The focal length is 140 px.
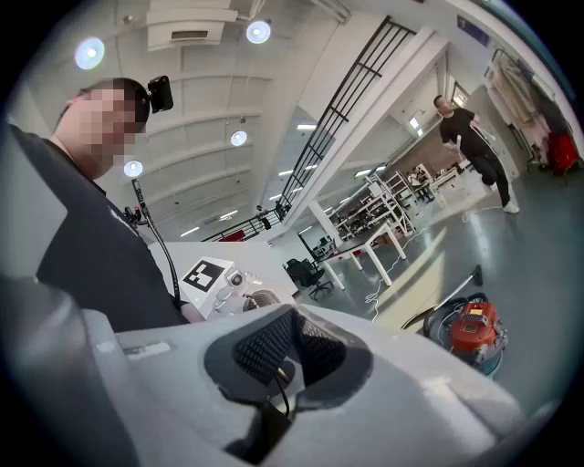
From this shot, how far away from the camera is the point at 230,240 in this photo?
5404mm

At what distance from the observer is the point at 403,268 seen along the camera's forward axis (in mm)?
1694

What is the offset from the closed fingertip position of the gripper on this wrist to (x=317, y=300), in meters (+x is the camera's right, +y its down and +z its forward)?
(0.527, 1.428, 2.715)

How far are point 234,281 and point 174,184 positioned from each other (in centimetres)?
670.6

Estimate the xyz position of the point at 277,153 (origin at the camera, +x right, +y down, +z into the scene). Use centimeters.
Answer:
(-61.4, -314.8, 498.6)

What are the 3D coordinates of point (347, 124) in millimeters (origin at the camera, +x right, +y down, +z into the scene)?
(1147, -2321, 2376)

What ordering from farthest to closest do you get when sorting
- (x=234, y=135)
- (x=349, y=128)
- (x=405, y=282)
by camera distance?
(x=234, y=135) → (x=349, y=128) → (x=405, y=282)

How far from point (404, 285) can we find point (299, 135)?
21.345 ft

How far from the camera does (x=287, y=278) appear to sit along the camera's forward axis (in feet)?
14.056

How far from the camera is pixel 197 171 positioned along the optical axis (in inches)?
187.24

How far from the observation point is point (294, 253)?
23.041 feet

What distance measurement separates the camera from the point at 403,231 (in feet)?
8.656

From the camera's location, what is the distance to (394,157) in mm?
5520

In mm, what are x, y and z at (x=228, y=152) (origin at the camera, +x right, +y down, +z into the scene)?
(-2709, -3367, 4971)

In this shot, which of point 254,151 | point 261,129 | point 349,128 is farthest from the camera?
point 254,151

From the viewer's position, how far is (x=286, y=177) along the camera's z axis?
775.2 cm

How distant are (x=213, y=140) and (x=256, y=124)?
5.814ft

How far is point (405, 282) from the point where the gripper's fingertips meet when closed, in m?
2.012

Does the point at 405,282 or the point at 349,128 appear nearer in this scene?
the point at 405,282

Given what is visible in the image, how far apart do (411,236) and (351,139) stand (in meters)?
2.480

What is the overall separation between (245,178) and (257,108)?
3.541 m

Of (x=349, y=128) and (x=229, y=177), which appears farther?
(x=229, y=177)

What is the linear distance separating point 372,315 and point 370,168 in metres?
5.549

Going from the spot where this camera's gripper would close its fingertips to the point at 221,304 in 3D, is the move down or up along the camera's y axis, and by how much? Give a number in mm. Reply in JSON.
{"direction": "down", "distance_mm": 54}

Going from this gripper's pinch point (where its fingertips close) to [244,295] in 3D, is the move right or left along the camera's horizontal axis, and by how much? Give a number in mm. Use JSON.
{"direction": "left", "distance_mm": 70}

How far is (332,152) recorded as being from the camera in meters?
2.997

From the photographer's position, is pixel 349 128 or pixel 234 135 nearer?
pixel 349 128
